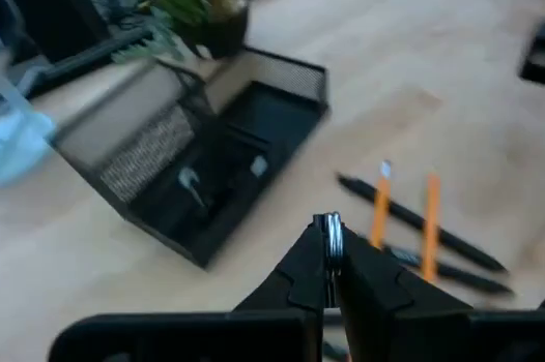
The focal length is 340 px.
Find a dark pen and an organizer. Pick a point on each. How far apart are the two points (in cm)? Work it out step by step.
Dark pen: pixel (356, 185), depth ~ 28.9 cm
Organizer: pixel (181, 146), depth ~ 30.4 cm
Difference in the image plane ~ 16.0 cm
Depth difference = 30.4 - 28.9 = 1.5 cm
Total distance = sqrt(difference in the image plane**2 + depth difference**2) = sqrt(16.0**2 + 1.5**2) = 16.1 cm
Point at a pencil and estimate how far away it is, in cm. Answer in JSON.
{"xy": [430, 232], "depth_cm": 25.8}
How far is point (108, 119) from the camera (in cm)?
24.9
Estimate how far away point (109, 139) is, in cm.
25.5
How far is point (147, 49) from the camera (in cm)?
45.4
